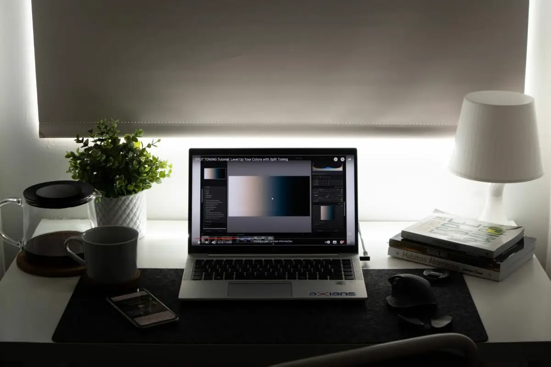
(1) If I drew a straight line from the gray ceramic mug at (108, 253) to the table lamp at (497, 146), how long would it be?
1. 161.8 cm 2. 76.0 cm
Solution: 2
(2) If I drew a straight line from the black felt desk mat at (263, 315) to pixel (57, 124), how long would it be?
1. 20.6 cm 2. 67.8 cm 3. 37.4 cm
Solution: 2
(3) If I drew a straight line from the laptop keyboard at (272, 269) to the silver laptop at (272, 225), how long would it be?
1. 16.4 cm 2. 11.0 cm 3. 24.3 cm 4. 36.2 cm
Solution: 2
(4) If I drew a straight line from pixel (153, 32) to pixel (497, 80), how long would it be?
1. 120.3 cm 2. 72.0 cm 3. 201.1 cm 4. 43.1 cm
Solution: 2
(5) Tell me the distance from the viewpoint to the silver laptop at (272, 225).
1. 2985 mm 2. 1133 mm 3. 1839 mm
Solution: 3
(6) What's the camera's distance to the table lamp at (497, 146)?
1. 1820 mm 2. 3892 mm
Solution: 1
